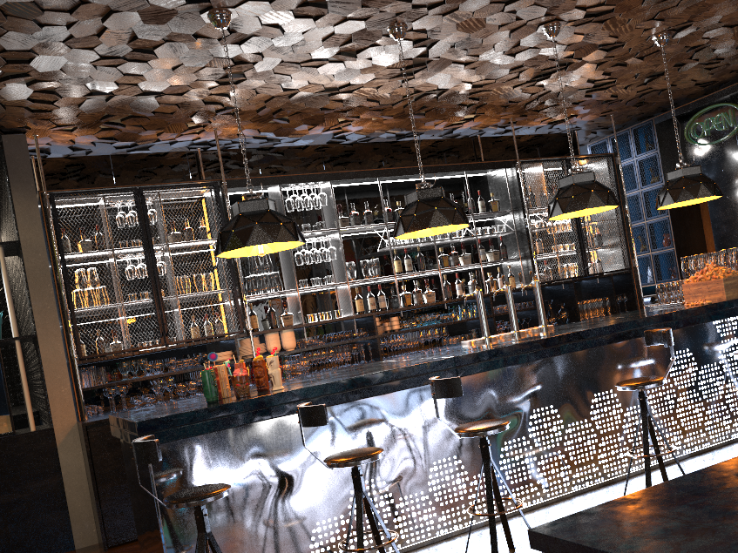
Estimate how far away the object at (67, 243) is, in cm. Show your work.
Opposite edges: (63, 229), (68, 254)
Real size ≈ 22.6 cm
Apparent size = √((68 - 63)² + (254 - 229)²) = 25 px
Focal length ≈ 770 px
Depth = focal length × real size / apparent size = 770 × 22.6 / 25 = 696.1 cm
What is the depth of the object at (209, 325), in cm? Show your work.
Opposite edges: (205, 313), (210, 337)
Real size ≈ 24.1 cm
Apparent size = √((210 - 205)² + (337 - 313)²) = 25 px
Depth = focal length × real size / apparent size = 770 × 24.1 / 25 = 742.3 cm
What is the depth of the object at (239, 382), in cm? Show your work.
Opposite edges: (237, 368), (243, 399)
Real size ≈ 18.6 cm
Apparent size = √((243 - 237)² + (399 - 368)²) = 32 px
Depth = focal length × real size / apparent size = 770 × 18.6 / 32 = 447.6 cm
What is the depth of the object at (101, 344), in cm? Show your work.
Opposite edges: (97, 329), (103, 355)
Real size ≈ 24.5 cm
Apparent size = √((103 - 97)² + (355 - 329)²) = 27 px
Depth = focal length × real size / apparent size = 770 × 24.5 / 27 = 698.7 cm
